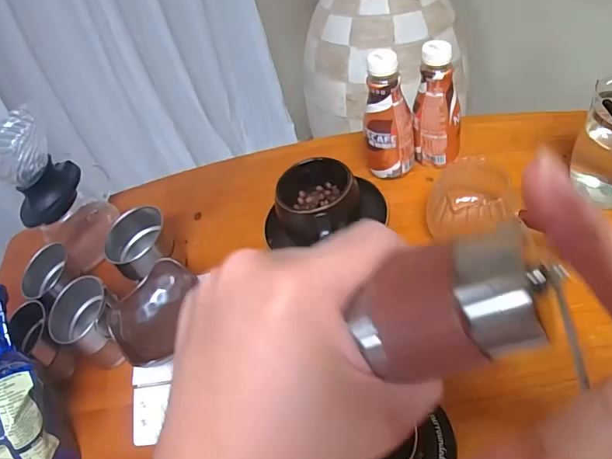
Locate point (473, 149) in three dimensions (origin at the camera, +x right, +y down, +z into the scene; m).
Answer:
(0.208, -0.108, 0.585)

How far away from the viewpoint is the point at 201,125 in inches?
60.09

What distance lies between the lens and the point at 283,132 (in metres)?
1.68

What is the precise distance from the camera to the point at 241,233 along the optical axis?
0.62 metres

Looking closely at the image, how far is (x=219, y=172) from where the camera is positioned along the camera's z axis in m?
0.68

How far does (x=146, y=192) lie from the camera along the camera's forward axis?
673 mm

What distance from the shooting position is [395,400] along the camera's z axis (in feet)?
0.57

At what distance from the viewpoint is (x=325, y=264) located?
17.5cm

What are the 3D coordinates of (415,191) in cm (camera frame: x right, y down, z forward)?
(12.5, -4.5, 54.3)

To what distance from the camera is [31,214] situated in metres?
0.55

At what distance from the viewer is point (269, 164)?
2.267ft

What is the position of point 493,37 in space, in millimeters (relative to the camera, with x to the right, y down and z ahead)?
(418, -494, 1054)
